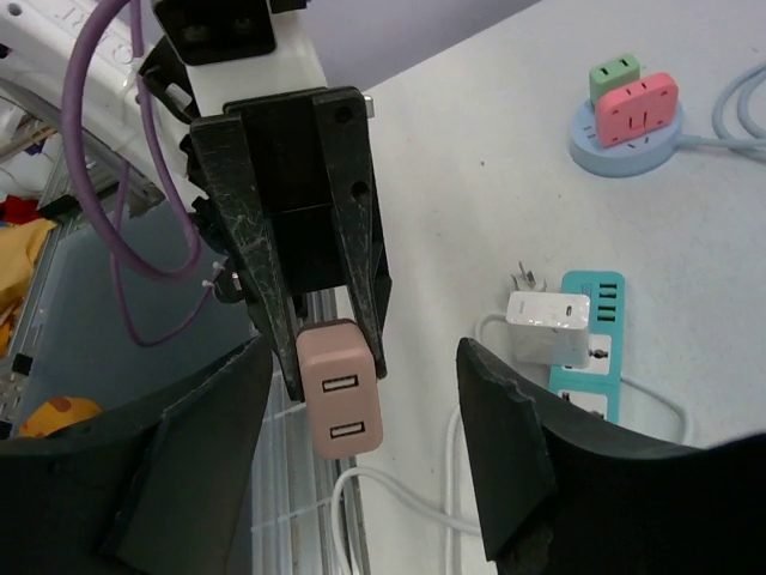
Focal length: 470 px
If you average the pixel positions of the white charger and the pinkish-brown USB adapter, is the result to the right or left of the white charger? Answer: left
A speaker who always confuses left and right asks for 'the left one' of the pinkish-brown USB adapter and the teal power strip in this picture. Which do they actually want, the teal power strip or the pinkish-brown USB adapter? Answer: the teal power strip
By the rule that equal-sized things look smaller with distance, which of two equal-sized objects at these positions would seem smallest, the teal power strip or the pinkish-brown USB adapter? Answer: the teal power strip
Suppose a fan blew on the teal power strip from the side that faces the centre of the picture. Which way would it get pushed, left or right? Answer: right
Assuming they are the same real size, which would fill less of this camera's frame, the pinkish-brown USB adapter or the pink USB charger plug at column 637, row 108? Answer: the pink USB charger plug
The pink USB charger plug sits toward which compass direction, west or east, if this photo was taken with the camera level and looking north? Answer: east
